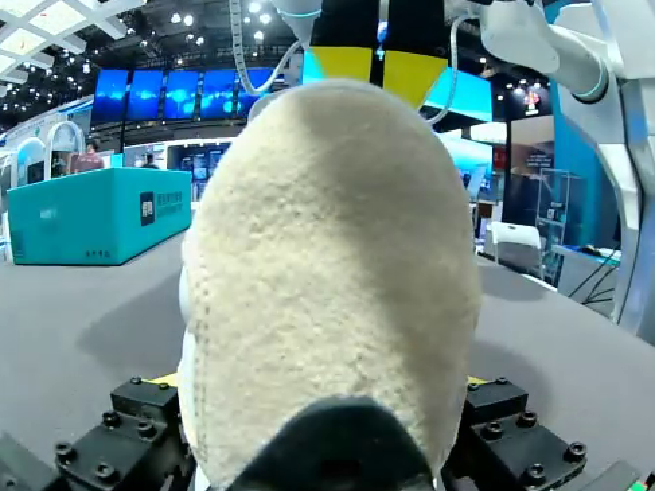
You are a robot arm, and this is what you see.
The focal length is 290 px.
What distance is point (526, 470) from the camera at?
approx. 3.8 centimeters
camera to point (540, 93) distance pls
approx. 305.8 centimeters
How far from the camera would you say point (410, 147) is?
approx. 6.5 centimeters
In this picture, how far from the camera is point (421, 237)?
approx. 6.4 centimeters
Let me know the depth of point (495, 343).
approx. 18.3 centimeters
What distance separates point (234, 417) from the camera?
approx. 5.2 centimeters
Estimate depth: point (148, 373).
approx. 13.4 centimeters
